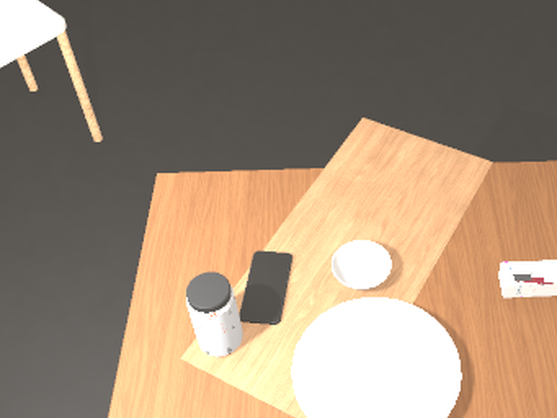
Query: Report the depth value at the bowl seen at [361, 265]. A rough figure will do.
Result: It's about 135 centimeters away.
Query: How far does the camera sit from the phone seen at [267, 288]? A rough figure will do.
Result: Maybe 133 centimeters.
Query: Tell me how far into the scene the plate seen at [376, 373] sits, measured from the camera. A rough figure will do.
Result: 121 centimeters.
